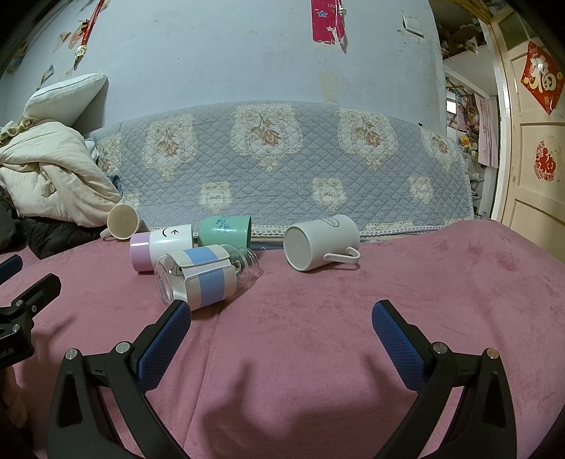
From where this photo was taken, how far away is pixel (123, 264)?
Roughly 31.3 centimeters.
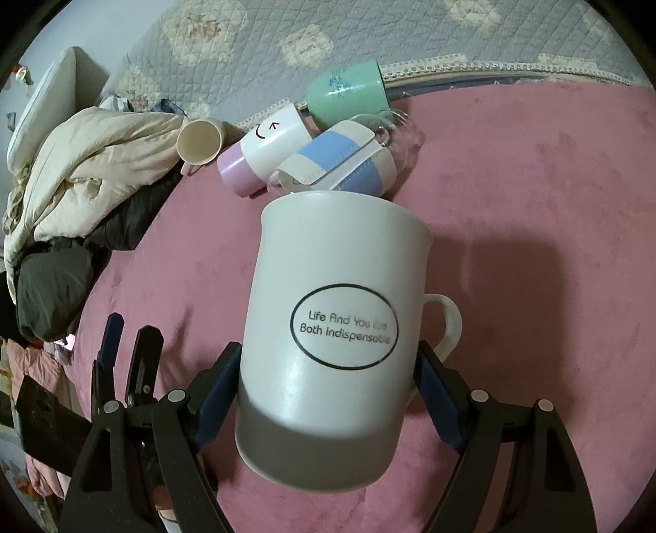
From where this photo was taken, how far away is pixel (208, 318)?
Roughly 24.0 centimeters.
